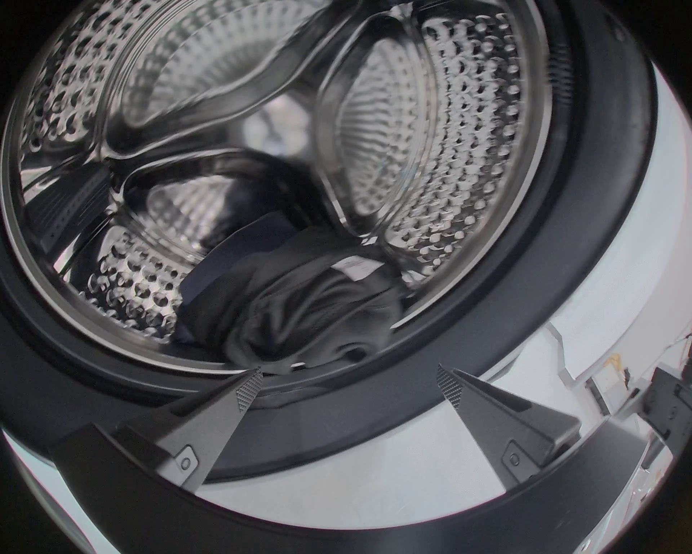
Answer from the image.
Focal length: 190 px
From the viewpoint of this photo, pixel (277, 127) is 18 centimetres away.
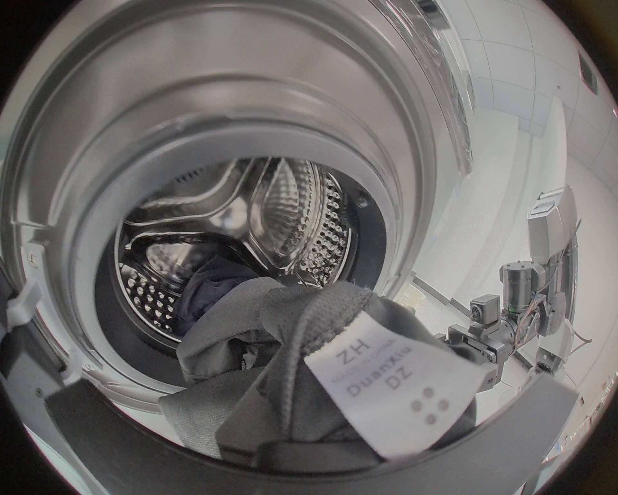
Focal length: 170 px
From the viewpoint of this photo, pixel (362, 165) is 10 centimetres away.
